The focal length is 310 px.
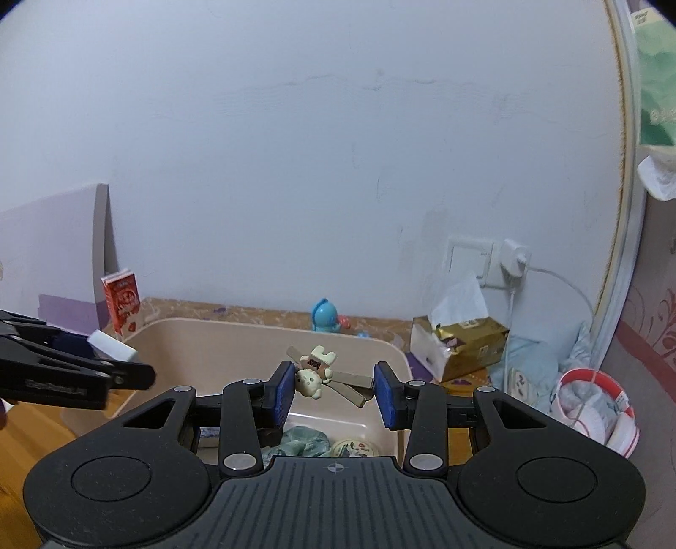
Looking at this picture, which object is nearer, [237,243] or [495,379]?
[495,379]

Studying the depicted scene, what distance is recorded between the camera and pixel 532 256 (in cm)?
52.4

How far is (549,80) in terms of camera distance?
1.252ft

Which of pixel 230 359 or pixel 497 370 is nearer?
pixel 230 359

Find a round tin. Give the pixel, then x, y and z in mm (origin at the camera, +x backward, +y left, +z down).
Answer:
(354, 448), at (-297, -21, 155)

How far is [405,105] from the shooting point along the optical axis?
463 millimetres

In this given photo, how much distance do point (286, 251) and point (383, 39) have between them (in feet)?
1.476

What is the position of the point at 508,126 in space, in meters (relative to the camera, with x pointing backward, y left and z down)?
(-0.441, -0.311, -0.304)

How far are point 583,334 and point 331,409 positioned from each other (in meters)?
0.577

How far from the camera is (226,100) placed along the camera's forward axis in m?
0.498

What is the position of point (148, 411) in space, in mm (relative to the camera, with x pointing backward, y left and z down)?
(-74, 53, 33)

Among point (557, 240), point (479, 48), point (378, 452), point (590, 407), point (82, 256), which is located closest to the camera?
point (378, 452)

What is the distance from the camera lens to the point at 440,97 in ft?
1.462

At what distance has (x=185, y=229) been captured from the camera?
61.7 cm

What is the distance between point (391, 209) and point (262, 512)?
0.544 m

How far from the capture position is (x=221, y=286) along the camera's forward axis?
2.144ft

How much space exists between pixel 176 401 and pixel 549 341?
72.6cm

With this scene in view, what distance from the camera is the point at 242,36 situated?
17.30 inches

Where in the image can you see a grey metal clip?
(327, 374)
